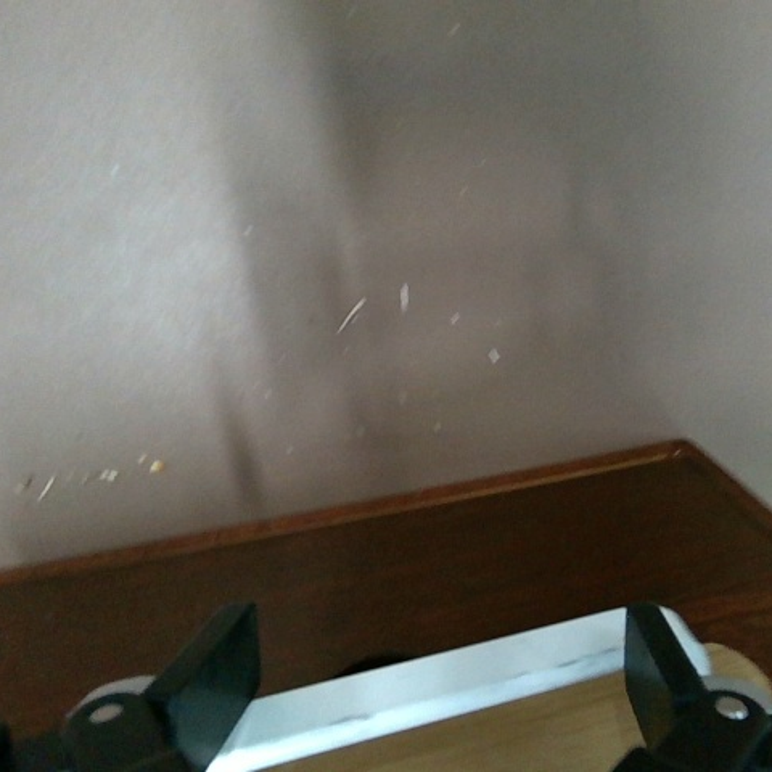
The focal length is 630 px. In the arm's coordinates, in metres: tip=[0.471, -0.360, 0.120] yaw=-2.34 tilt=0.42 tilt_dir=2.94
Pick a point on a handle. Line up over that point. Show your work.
Handle: at (507, 665)
Where the gripper would land: (385, 411)
Error right in the picture ≈ 0.015 m
Error up in the picture ≈ -0.007 m
Picture right, in the arm's axes = (cos(yaw), sin(yaw)) = (cos(-2.34), sin(-2.34)) = (-0.696, -0.718)
Picture up, in the arm's axes = (-sin(yaw), cos(yaw)) = (0.718, -0.696)
Move = error right * picture right + error up * picture up = 0.015 * (-0.696, -0.718) + (-0.007) * (0.718, -0.696) = (-0.015, -0.006) m
New position = tip + move = (0.471, -0.360) + (-0.015, -0.006) = (0.456, -0.366) m
Length of the move = sqrt((-0.015)^2 + (-0.006)^2) = 0.016 m
Lined up to begin with (within 0.02 m)? 0.016 < 0.02, so yes
